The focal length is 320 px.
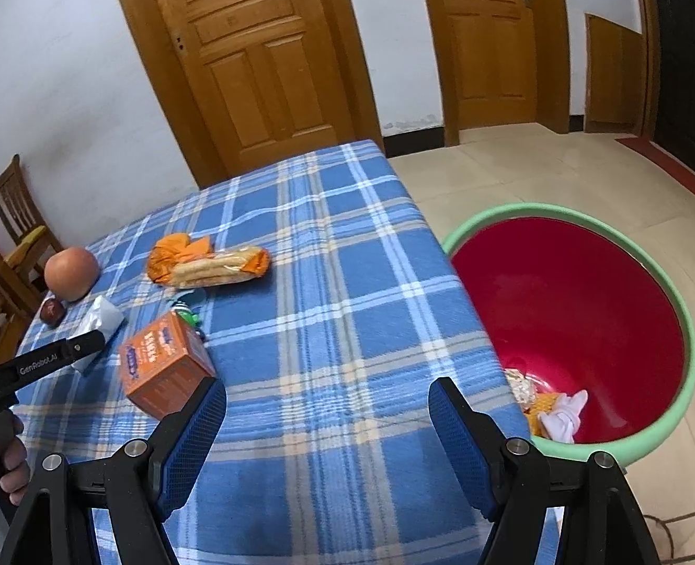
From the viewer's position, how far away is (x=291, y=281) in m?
0.235

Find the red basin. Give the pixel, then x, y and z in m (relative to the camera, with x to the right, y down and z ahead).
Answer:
(573,305), at (0.255, 0.022, 0.298)

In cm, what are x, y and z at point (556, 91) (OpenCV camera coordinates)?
(133.9, -121.9, 146.4)

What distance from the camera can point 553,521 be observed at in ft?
0.308

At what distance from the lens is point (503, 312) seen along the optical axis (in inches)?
13.42

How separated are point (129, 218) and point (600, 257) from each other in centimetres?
194.6

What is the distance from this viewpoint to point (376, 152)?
36.5 cm

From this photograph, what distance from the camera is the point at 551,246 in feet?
0.915

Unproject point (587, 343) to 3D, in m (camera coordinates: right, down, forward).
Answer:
(0.286, 0.068, 0.301)

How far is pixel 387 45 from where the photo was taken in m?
1.190

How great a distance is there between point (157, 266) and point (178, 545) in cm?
23.4

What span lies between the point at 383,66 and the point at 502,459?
5.248 ft

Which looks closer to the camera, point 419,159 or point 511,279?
point 511,279

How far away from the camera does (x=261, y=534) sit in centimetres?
11.6

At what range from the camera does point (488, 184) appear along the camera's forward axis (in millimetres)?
1283

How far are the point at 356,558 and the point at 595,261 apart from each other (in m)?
0.322

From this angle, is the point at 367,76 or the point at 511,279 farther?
the point at 367,76

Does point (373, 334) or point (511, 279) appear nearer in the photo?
point (373, 334)
